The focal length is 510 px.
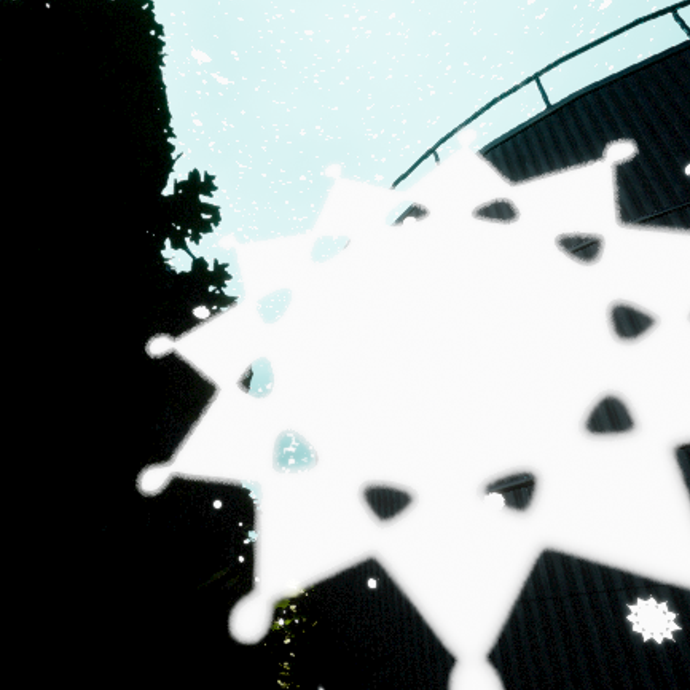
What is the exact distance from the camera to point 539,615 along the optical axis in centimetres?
569

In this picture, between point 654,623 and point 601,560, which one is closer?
point 654,623

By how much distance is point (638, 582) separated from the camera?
5.26 m

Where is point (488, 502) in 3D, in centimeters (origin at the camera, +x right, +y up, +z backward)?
(103, -116, -375)

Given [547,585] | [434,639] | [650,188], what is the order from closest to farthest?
[547,585], [434,639], [650,188]

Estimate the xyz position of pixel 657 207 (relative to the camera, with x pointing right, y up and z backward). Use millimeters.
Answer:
(4066, 1770, -7319)

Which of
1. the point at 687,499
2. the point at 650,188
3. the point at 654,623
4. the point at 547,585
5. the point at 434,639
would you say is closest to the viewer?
the point at 654,623

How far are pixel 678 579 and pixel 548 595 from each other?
1.24m

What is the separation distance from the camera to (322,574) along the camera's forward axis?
33.9 ft

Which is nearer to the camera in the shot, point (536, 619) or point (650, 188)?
point (536, 619)

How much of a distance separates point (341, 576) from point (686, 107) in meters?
9.02

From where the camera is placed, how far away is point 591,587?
5.49m

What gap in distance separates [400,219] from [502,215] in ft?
8.39

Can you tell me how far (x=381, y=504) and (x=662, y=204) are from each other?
5.79 meters

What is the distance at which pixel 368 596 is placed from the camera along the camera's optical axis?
7.95 m

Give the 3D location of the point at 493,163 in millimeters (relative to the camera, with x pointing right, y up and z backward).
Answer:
(2552, 3156, -9552)

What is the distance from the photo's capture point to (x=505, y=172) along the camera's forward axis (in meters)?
9.24

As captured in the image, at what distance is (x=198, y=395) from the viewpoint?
14.4 ft

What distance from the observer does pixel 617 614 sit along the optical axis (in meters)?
5.23

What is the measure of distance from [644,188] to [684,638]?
561 cm

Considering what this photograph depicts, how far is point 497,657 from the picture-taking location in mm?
5782

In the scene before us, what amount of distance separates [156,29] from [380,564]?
7707 millimetres

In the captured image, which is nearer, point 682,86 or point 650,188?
point 650,188
